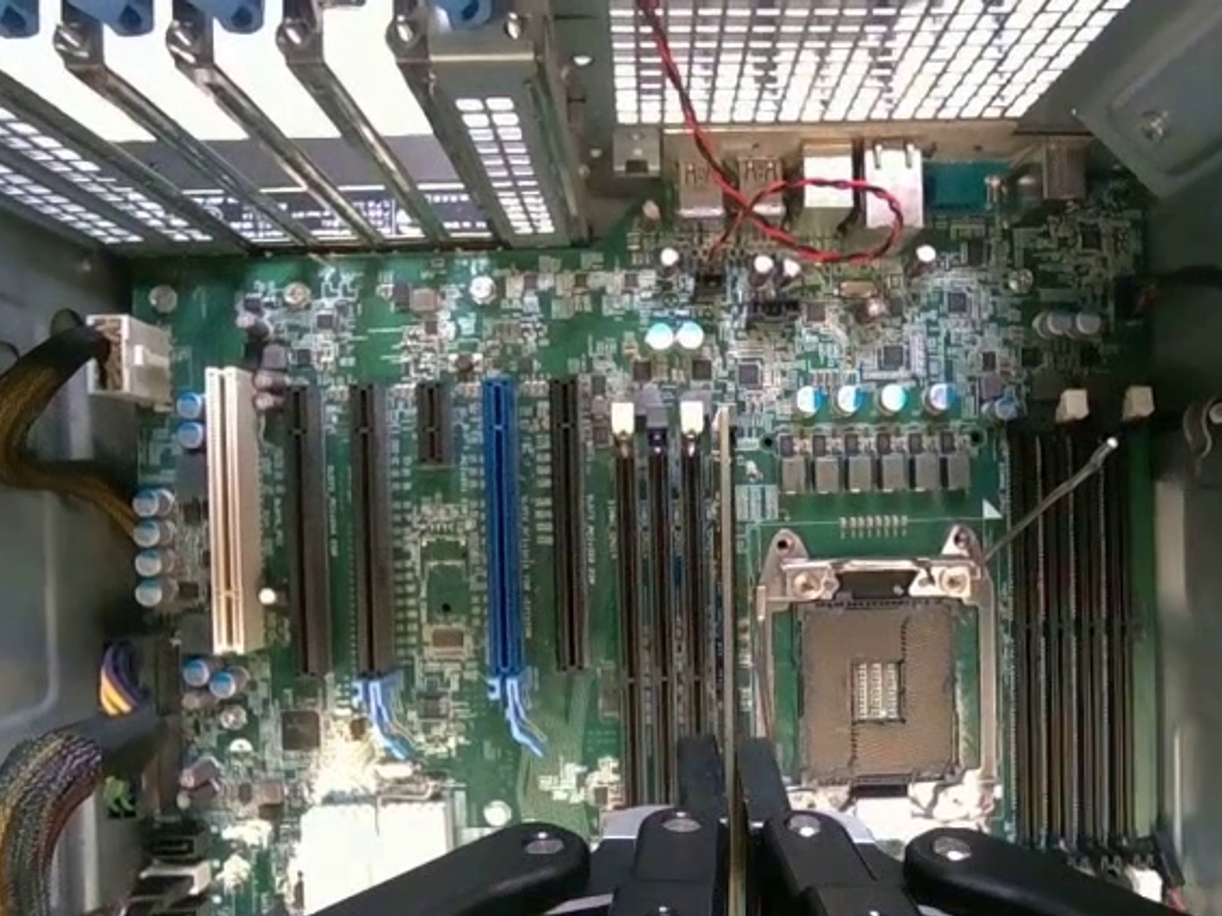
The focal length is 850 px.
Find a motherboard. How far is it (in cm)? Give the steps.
Location: (447, 606)
Edges: (140, 603), (1149, 512)
Size in pixels = sqrt((1149 - 140)**2 + (603 - 512)**2) = 1013 px
True size ~ 31.9 cm
Distance from the camera = focal length * true size / size in pixels = 850 * 31.9 / 1013 = 26.8 cm
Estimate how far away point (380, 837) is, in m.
0.265
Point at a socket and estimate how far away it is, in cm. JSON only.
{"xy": [865, 690], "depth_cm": 26.9}
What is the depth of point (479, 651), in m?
0.269
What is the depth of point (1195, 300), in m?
0.248
